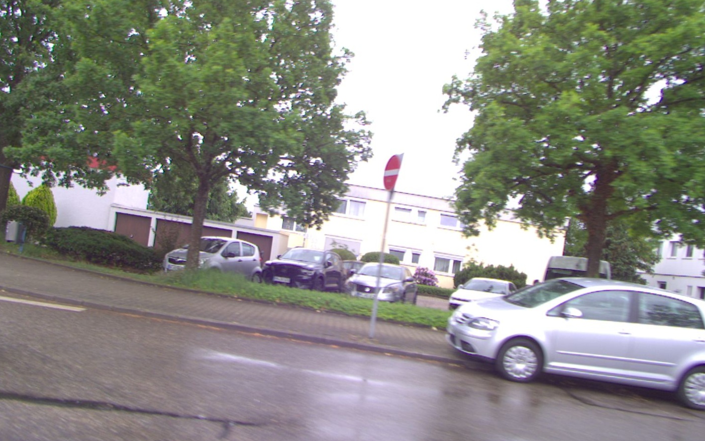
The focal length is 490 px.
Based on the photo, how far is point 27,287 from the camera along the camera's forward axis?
8.31 meters

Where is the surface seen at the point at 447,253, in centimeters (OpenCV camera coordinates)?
(624, 209, 3256)

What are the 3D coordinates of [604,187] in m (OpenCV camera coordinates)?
(6.35, -0.80, 12.60)

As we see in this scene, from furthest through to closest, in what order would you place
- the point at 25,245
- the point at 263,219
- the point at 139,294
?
the point at 263,219
the point at 25,245
the point at 139,294

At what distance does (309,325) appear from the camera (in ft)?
27.6

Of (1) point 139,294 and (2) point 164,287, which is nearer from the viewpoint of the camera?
(1) point 139,294

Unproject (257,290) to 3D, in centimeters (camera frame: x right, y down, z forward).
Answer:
(-210, 151, 1080)

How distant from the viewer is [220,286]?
10847 millimetres

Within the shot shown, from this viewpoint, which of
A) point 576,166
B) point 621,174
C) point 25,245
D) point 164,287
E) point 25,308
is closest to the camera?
point 25,308

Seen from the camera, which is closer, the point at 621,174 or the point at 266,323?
the point at 266,323

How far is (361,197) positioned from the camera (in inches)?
1285

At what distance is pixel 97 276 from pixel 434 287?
1983 cm

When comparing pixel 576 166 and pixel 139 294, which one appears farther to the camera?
pixel 576 166

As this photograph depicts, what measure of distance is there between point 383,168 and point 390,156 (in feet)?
0.90

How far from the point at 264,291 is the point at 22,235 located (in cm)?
740

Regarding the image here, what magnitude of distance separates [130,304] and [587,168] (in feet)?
37.1

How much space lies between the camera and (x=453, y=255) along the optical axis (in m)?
32.6

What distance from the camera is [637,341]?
6958mm

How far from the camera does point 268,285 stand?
1226 centimetres

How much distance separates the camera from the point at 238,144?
27.5 ft

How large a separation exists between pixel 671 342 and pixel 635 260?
3111cm

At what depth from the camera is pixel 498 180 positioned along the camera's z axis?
10.8 meters

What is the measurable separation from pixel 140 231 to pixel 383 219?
635 inches
